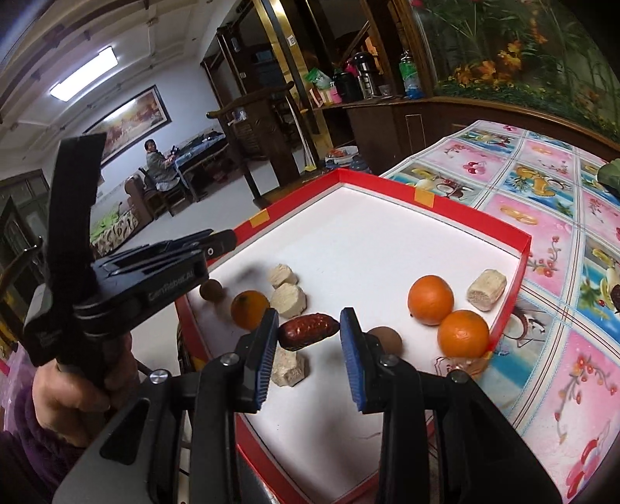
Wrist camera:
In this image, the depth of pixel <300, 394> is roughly 13.7 centimetres.
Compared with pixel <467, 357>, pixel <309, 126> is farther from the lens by 189.0 centimetres.
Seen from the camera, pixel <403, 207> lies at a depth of 25.4 centimetres.
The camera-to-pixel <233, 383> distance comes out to 6.5 centimetres.
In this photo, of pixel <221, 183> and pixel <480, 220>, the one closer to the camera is pixel <480, 220>.
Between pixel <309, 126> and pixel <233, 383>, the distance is 229.4 centimetres.
